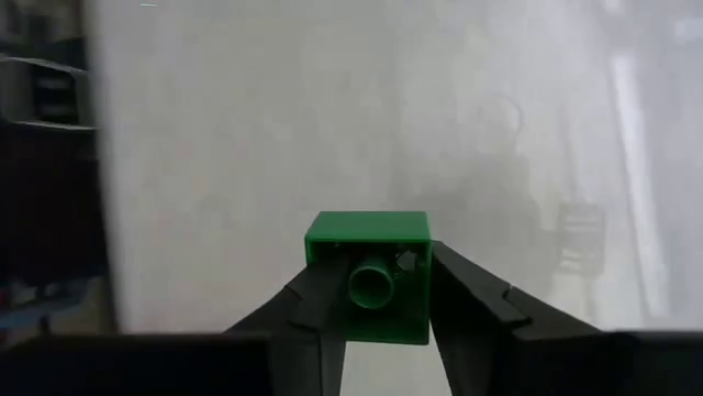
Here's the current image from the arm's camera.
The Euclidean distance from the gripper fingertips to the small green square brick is 1.7 cm.
